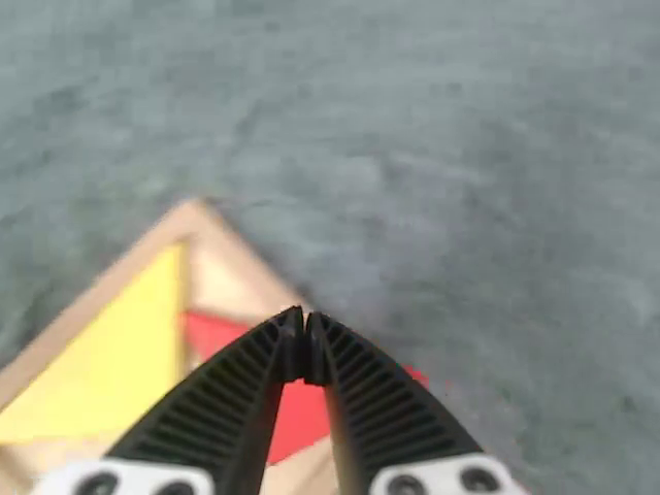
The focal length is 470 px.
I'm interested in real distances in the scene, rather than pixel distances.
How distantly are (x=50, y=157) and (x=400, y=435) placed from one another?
0.566ft

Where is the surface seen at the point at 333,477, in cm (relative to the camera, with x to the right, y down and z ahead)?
(0.4, 9.4, 18.9)

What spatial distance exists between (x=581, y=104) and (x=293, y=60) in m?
0.131

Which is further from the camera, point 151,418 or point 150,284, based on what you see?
point 150,284

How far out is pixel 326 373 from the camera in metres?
0.108

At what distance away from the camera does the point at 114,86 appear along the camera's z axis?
0.189 meters

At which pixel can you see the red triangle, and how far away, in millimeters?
(219, 332), 183 millimeters

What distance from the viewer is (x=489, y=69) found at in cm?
20.8

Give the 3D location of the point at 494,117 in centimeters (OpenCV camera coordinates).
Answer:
(7.5, -5.6, 20.8)

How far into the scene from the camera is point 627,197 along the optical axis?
214mm

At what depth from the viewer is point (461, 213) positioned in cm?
20.4

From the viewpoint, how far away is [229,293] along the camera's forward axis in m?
0.187

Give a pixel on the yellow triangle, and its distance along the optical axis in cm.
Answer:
[113,361], 17.8 cm

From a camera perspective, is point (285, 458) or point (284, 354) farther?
point (285, 458)

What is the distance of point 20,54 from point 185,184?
0.268ft

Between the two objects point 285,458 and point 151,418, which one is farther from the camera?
point 285,458

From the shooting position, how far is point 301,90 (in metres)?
0.198

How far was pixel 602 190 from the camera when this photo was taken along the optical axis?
212mm

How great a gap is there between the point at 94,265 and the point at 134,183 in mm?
36
